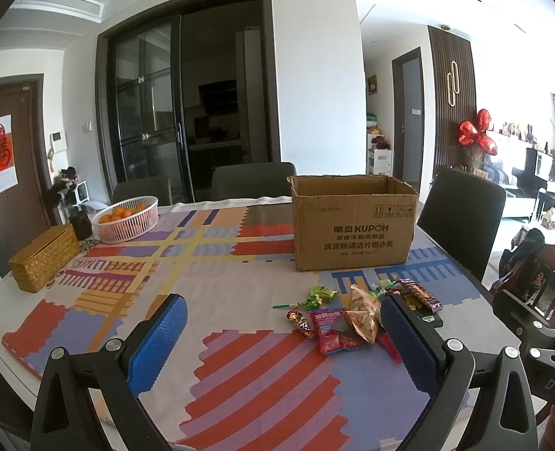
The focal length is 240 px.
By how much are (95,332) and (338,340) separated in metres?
0.41

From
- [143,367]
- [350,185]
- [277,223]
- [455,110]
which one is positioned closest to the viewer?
[143,367]

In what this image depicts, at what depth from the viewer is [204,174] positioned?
354.4cm

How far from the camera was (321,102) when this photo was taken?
4.561 ft

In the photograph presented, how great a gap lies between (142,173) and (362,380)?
83.32 inches

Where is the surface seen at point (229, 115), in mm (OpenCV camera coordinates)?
(-768, -1759, 3404)

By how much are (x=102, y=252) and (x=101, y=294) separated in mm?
238

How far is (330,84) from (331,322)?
151.2 cm

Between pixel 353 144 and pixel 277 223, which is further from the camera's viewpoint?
pixel 353 144

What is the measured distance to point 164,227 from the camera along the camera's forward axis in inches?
27.24

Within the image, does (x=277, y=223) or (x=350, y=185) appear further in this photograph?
(x=277, y=223)

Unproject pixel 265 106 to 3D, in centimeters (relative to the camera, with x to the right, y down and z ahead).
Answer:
(-8.5, -82.1, 147.1)

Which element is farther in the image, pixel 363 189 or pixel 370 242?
pixel 363 189

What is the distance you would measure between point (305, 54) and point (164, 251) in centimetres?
146.5

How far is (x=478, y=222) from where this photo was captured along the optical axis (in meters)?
0.61

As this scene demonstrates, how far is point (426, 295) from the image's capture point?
311mm

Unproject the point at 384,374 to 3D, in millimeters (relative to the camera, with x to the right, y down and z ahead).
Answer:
(131, 184, 225)

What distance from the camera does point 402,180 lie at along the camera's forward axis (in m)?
3.42

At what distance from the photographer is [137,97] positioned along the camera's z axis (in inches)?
58.66

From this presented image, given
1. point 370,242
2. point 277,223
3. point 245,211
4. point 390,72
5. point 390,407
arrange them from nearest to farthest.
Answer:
point 390,407 < point 370,242 < point 277,223 < point 245,211 < point 390,72

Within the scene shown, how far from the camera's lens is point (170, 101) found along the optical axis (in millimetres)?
1513

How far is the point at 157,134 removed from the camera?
1.63 m

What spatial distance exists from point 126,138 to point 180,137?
57.3 cm
